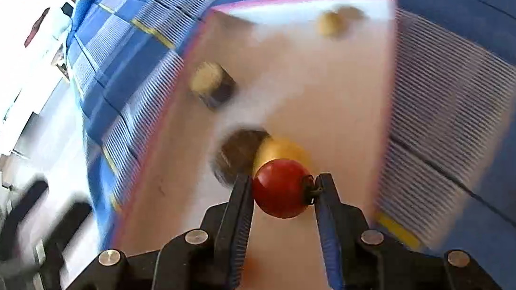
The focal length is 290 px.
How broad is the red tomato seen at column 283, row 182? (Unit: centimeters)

2.2 cm

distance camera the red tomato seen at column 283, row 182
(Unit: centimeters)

10.3 cm

